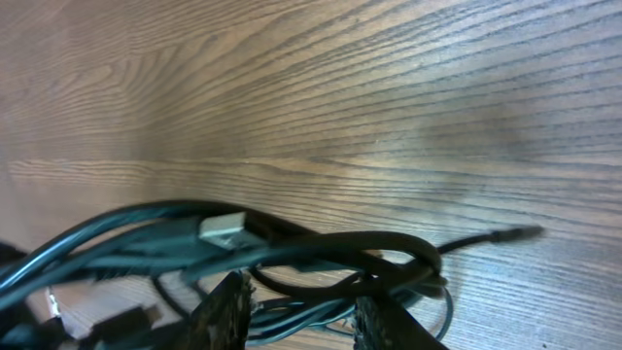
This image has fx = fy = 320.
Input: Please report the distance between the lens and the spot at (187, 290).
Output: Close to 43.3 centimetres.
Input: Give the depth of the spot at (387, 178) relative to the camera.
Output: Estimated at 24.6 centimetres.
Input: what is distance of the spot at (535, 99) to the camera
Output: It's roughly 18.7 centimetres from the lens.
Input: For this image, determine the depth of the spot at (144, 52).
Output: It's 35.1 centimetres away.
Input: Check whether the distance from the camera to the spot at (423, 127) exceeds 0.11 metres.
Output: yes
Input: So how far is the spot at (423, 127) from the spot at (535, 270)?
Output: Straight line: 12.2 centimetres.
